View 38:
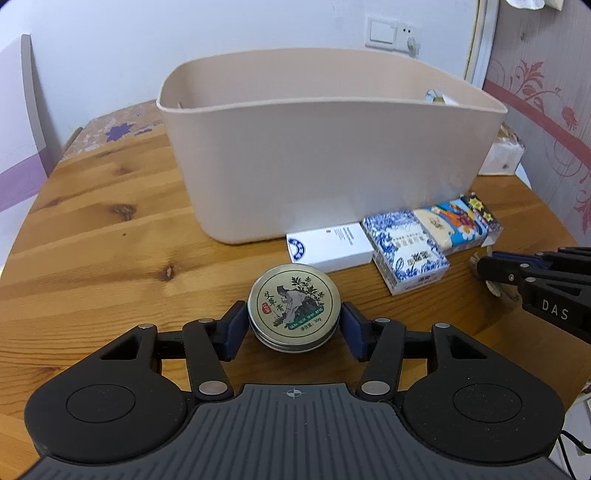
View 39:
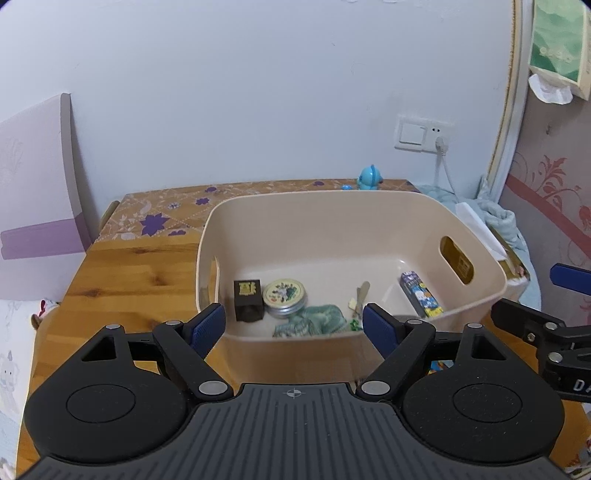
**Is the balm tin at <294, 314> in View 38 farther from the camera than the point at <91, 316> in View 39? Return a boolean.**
false

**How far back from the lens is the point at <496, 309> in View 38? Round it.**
18 centimeters

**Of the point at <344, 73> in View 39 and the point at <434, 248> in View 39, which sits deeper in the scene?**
the point at <344, 73> in View 39

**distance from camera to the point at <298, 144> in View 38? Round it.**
15 centimeters

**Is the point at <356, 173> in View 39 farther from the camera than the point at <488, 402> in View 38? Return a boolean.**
true

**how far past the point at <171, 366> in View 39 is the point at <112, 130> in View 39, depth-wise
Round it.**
42 centimeters

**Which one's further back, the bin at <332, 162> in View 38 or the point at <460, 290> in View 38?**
the point at <460, 290> in View 38

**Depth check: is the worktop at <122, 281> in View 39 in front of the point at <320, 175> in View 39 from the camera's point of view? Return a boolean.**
true

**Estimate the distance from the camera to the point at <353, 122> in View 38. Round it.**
14 centimeters

